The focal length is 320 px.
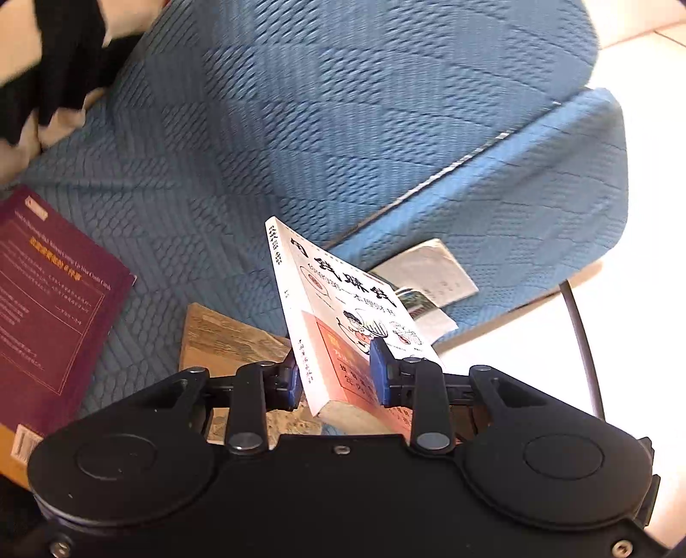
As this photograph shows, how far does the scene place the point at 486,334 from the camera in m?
0.682

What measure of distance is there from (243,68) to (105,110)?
16.3 centimetres

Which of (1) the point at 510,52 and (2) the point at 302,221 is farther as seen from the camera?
(2) the point at 302,221

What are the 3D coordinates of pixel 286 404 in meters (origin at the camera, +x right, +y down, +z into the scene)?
(-0.018, 0.044, 0.099)

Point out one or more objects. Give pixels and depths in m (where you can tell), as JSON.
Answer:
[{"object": "paperback", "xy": [343, 318]}, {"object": "blue sofa", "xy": [300, 129], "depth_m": 0.314}]

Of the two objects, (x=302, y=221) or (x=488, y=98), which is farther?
(x=302, y=221)

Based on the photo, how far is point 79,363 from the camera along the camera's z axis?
174mm

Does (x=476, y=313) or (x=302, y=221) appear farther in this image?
(x=476, y=313)

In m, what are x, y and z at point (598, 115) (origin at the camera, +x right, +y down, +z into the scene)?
(0.305, -0.186, 0.256)

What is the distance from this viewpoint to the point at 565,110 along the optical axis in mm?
268

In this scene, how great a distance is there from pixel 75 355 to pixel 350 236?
333mm

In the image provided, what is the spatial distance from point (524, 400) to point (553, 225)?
44.2 centimetres

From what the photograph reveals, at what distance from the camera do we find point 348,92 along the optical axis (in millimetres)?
287

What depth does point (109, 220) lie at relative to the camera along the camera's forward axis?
24.3cm

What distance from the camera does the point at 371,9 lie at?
22.3 centimetres

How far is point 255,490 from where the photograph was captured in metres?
0.046

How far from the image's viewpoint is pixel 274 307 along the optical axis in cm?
38.1

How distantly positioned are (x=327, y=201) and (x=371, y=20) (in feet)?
0.697
